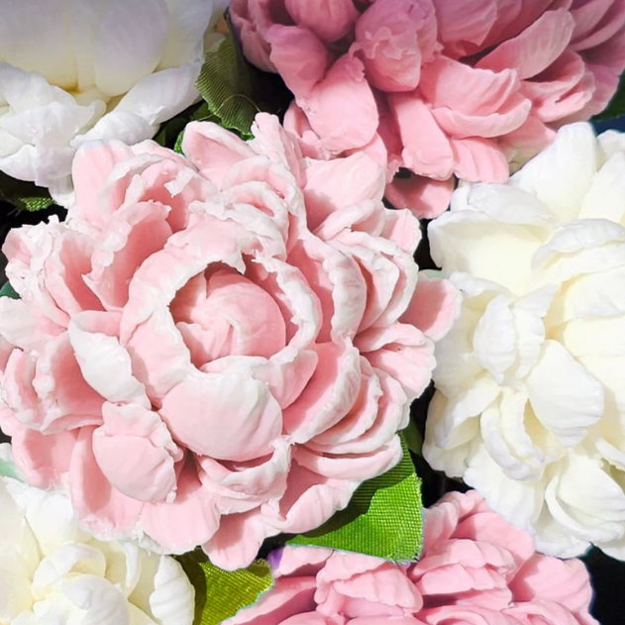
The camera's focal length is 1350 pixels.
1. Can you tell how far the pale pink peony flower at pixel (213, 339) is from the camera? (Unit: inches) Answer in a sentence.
From where the picture was taken, the pale pink peony flower at pixel (213, 339) is about 8.0 inches away.
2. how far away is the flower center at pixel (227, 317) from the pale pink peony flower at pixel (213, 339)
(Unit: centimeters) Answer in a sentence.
A string stretched from the pale pink peony flower at pixel (213, 339) to the flower center at pixel (227, 317) would measure 0.4 centimeters.
